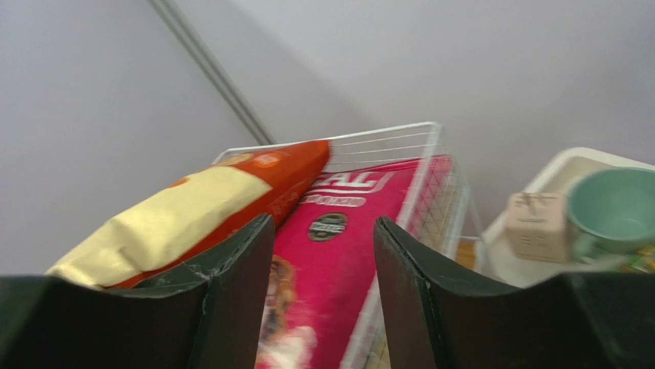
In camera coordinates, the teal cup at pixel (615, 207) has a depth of 34.5 centimetres.
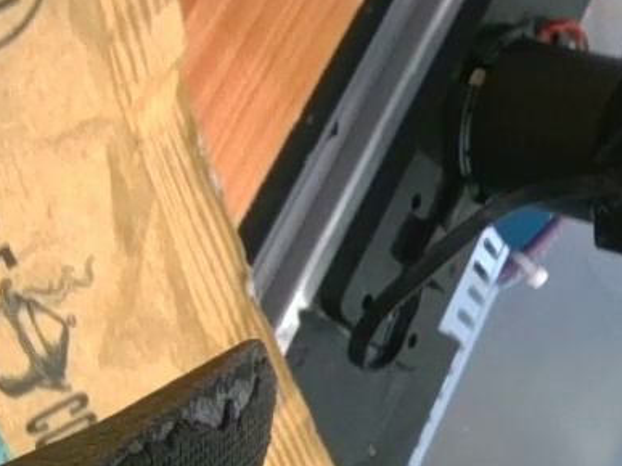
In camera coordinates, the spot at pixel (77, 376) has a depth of 24.5 centimetres.
